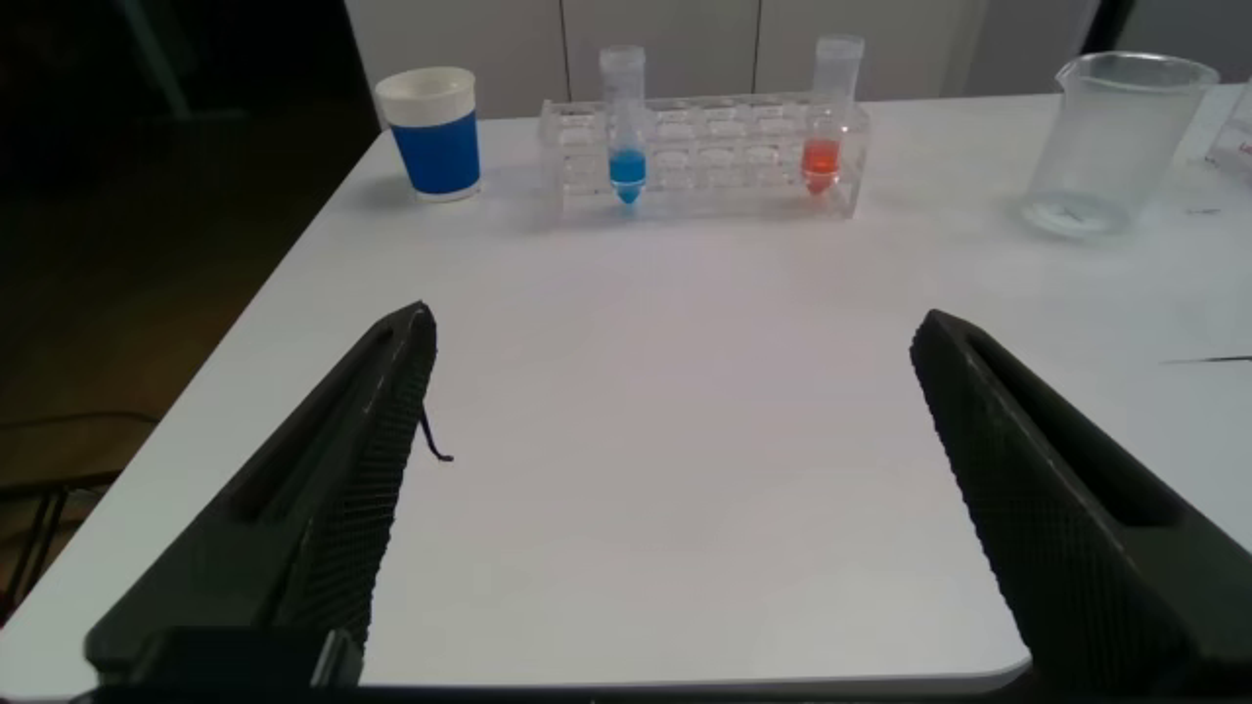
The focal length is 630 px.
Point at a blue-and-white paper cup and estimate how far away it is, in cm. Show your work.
Location: (423, 94)
Edge pixels: (424, 69), (431, 200)
Apparent span = sqrt((431 - 424)^2 + (200 - 69)^2) = 131 px
True span ≈ 10.6 cm
Distance = focal length * true span / apparent span = 630 * 10.6 / 131 = 51.0 cm
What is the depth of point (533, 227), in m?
0.50
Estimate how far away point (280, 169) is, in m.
2.54
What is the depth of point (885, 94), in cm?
116.0
